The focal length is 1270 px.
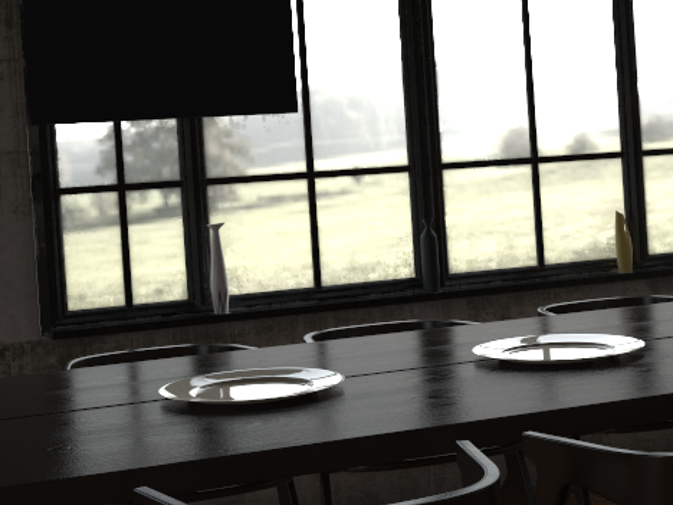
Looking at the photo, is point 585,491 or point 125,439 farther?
point 585,491

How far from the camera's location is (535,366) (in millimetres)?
3792

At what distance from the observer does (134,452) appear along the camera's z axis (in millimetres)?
2950

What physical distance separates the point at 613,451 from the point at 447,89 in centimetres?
368

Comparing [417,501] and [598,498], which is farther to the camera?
[598,498]

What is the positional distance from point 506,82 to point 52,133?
2250 mm

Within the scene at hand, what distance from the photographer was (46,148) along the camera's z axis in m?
5.53

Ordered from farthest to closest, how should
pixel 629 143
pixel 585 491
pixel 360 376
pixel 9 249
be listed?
pixel 629 143, pixel 9 249, pixel 585 491, pixel 360 376

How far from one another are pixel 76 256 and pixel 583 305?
7.26 ft

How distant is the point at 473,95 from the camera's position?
626cm

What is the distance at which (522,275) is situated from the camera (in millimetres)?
6358

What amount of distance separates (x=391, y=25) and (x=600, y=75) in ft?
3.84

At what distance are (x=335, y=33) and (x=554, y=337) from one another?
233cm

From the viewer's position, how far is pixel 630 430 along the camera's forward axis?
4.76m

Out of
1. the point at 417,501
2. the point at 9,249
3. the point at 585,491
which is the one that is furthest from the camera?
the point at 9,249

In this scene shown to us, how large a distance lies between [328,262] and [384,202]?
15.9 inches

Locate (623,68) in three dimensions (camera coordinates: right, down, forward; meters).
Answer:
(1.48, -0.95, 6.53)

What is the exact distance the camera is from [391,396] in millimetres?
3450

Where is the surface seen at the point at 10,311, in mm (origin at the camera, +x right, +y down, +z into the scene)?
(-1387, 249, 5441)

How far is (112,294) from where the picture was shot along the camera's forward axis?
18.7 feet

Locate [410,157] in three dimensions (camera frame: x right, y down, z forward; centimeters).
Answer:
(36, -46, 615)

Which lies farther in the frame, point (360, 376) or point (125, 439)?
point (360, 376)

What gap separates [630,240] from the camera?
6.46 meters
